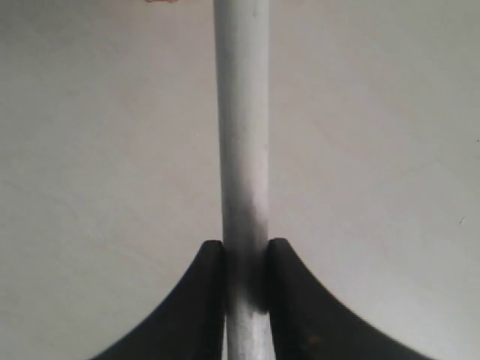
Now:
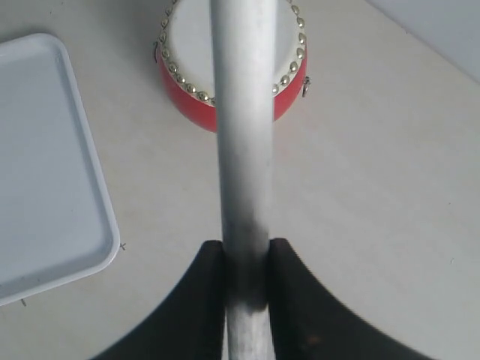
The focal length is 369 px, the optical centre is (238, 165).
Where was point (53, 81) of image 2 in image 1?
out of view
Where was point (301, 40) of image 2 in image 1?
out of view
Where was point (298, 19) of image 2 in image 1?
out of view
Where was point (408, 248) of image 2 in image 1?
[407, 201]
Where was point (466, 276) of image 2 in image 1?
[475, 240]
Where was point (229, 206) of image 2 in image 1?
moved
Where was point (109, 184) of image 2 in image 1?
out of view
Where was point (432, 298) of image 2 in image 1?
[426, 267]
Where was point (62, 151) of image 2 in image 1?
out of view
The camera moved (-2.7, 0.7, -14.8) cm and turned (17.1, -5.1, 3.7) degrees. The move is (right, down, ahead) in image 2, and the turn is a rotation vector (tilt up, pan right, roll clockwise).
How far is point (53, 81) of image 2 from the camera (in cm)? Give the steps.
Match in image 1: out of view, so can't triangulate
Depth by eye ≈ 39.9 cm
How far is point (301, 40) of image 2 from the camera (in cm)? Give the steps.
Match in image 1: out of view, so can't triangulate
Depth by eye ≈ 30.8 cm
